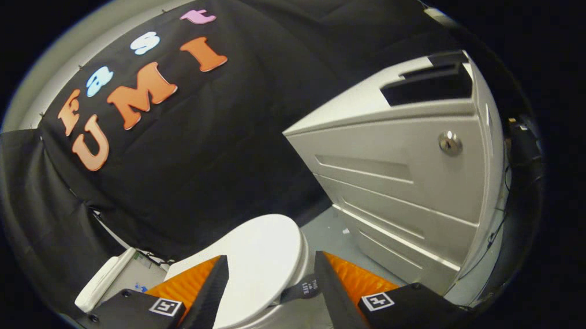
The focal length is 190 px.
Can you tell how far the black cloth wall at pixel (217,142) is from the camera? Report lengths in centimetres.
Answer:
about 92.3 cm
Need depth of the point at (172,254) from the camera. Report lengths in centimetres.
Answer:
about 107.1 cm
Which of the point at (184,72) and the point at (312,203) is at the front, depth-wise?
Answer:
the point at (184,72)
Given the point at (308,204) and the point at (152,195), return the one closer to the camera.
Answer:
the point at (152,195)
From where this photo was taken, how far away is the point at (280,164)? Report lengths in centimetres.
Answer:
about 106.6 cm
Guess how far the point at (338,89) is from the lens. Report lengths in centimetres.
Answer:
about 108.1 cm
